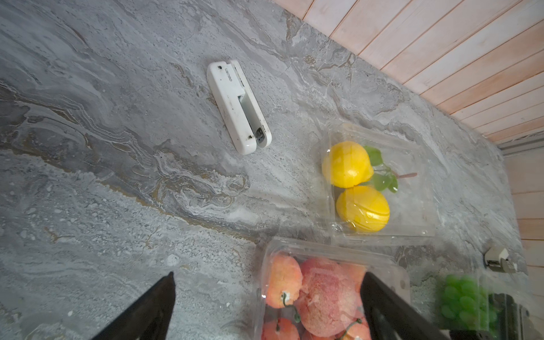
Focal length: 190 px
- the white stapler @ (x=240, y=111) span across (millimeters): 44
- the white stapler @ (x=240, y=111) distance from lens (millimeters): 215
